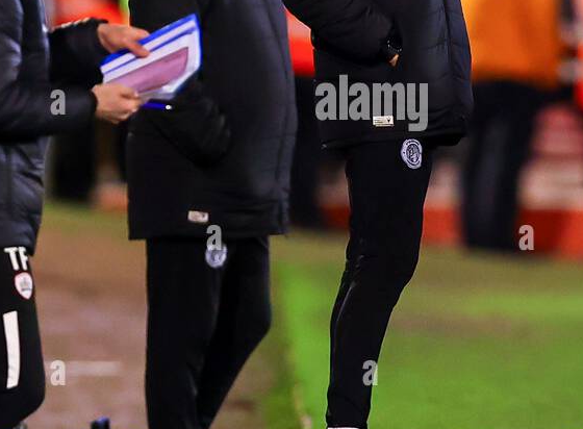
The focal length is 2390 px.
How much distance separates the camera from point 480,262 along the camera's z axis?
14654 millimetres

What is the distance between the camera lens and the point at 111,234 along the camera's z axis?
1466 cm

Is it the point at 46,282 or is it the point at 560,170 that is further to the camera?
the point at 560,170

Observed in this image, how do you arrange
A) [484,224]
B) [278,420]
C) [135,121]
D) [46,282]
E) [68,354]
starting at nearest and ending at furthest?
[135,121] < [278,420] < [68,354] < [46,282] < [484,224]

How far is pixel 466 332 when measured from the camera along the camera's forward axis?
1133cm

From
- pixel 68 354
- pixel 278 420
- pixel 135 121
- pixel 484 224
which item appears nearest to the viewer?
pixel 135 121

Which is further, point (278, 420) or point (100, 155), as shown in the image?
point (100, 155)

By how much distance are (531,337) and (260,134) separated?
4625 mm

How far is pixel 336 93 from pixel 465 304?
241 inches

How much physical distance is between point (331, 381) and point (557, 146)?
32.2ft

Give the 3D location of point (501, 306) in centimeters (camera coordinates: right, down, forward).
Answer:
(110, 48, 1251)

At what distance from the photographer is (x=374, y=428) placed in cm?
831

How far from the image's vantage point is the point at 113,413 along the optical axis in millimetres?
9089

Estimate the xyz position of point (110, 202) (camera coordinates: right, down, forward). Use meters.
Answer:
(-1.25, -0.08, 16.68)

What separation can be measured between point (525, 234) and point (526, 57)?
115cm

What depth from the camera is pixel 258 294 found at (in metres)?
6.98

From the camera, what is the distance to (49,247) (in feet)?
45.5

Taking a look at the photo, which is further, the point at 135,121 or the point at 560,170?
the point at 560,170

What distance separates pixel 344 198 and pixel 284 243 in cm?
130

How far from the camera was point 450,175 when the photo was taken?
16.4 m

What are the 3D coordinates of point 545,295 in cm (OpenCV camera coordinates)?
(140, 45, 1319)

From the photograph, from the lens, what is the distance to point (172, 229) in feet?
22.2

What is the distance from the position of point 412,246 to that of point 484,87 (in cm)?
862
